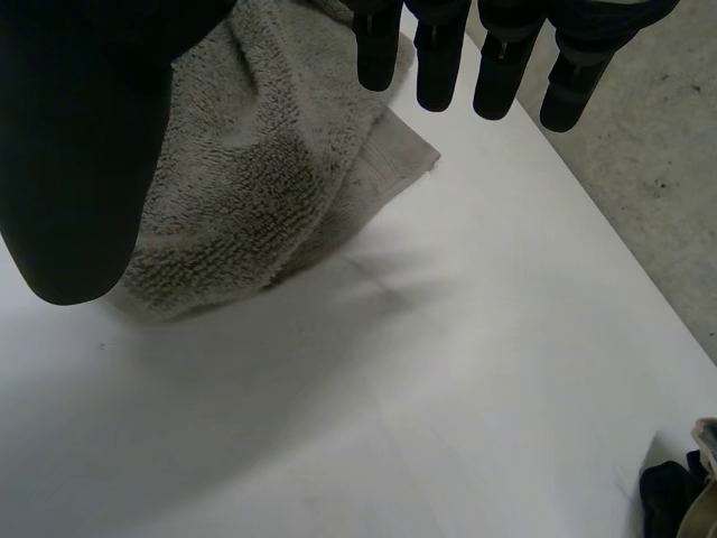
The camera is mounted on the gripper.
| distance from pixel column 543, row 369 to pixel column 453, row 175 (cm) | 17.3 |
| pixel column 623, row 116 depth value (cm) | 58.8 |
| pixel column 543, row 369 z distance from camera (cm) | 29.8 |
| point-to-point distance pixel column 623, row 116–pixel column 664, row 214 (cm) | 14.3 |
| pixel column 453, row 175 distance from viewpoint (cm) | 37.7 |
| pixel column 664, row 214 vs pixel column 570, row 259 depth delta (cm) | 12.9 |
